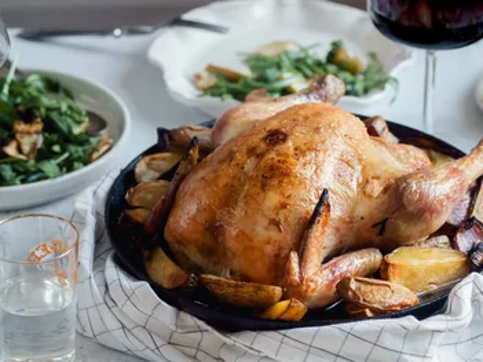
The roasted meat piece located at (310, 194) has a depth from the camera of 1.08 meters.
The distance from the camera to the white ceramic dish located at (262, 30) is 1.56 meters.
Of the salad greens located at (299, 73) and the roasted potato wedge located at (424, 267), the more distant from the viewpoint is the salad greens.
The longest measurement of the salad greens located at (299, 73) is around 0.18 meters.
